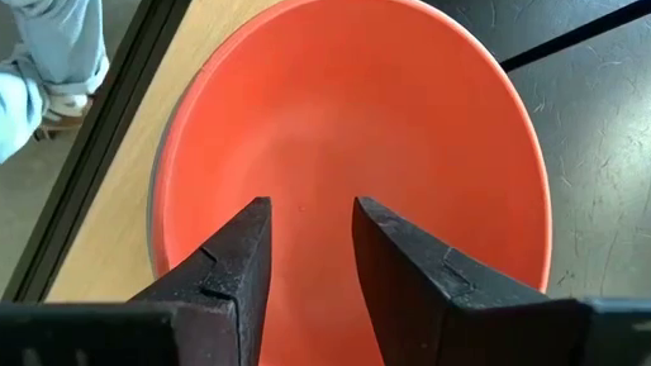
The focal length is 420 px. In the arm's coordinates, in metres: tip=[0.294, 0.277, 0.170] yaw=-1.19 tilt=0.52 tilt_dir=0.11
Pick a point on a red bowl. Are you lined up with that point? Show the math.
Red bowl: pixel (351, 100)
Spot straight below the gripper: (283, 216)
Error right in the image ≈ 0.027 m
Error up in the image ≈ 0.048 m
Image right, in the arm's axes = (cos(yaw), sin(yaw)) = (cos(-1.19), sin(-1.19)) = (0.372, -0.928)
Image up, in the arm's axes = (-sin(yaw), cos(yaw)) = (0.928, 0.372)
Move = error right * image right + error up * image up = 0.027 * (0.372, -0.928) + 0.048 * (0.928, 0.372) = (0.055, -0.007) m
New position = tip + move = (0.294, 0.277) + (0.055, -0.007) = (0.349, 0.270) m
Length of the move = sqrt(0.055^2 + (-0.007)^2) = 0.055 m
Lined up (within 0.02 m)? 0.055 >= 0.02, so no
